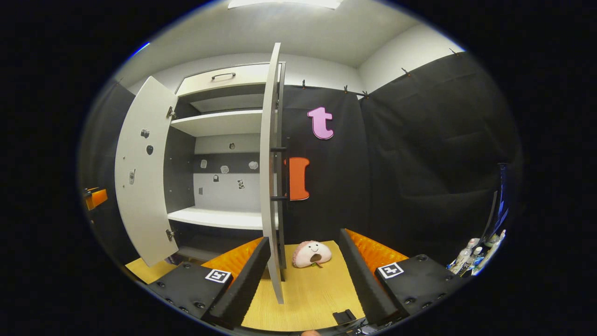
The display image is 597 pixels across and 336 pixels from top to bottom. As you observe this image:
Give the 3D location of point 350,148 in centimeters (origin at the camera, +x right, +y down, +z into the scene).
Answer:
(38.0, -19.6, 104.9)

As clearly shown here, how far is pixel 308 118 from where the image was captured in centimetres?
103.3

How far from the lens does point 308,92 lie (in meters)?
1.07

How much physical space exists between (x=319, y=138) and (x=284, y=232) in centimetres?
79.0

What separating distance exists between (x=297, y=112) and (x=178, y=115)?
2.625 feet

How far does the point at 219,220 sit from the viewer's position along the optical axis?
487 mm

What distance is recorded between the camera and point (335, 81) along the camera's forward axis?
167.3cm

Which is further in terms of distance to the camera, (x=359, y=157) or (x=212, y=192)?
(x=359, y=157)

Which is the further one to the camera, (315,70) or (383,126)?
(315,70)

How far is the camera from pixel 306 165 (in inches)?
39.45

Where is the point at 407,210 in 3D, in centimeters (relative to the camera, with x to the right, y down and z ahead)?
(67.9, 27.9, 72.8)

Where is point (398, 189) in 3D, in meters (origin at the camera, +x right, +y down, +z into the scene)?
(0.650, 0.136, 0.821)

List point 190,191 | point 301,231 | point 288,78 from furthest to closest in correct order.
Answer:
point 288,78 → point 301,231 → point 190,191

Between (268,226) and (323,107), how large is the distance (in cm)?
110.7

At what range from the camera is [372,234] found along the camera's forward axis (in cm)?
92.6

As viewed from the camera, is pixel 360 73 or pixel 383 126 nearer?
pixel 383 126

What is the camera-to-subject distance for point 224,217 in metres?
0.53

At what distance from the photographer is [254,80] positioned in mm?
512

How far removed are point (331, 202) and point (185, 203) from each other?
2.947 feet

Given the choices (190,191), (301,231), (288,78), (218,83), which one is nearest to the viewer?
(218,83)

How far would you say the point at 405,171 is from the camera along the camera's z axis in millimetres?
791

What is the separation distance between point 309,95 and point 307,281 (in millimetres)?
1386

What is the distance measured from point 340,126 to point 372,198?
664 mm
